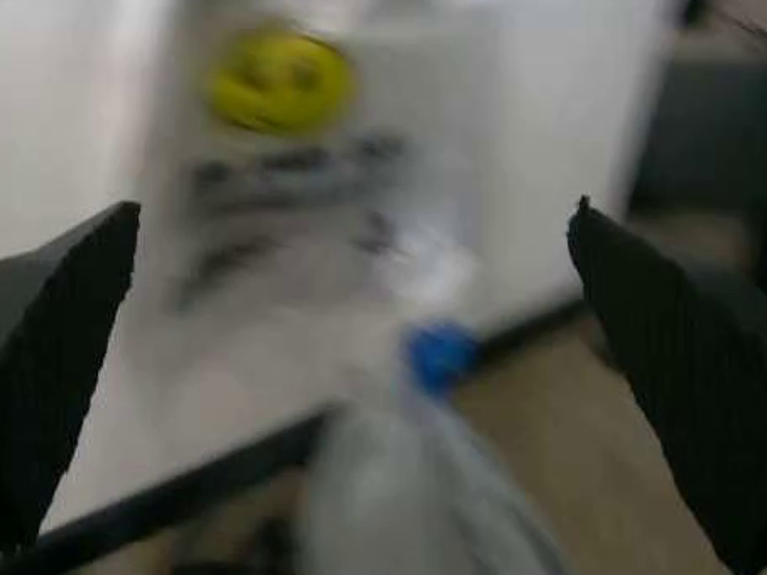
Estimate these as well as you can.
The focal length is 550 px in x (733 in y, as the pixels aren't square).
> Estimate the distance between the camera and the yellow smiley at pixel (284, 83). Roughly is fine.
0.42 m
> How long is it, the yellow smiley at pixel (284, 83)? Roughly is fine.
0.10 m
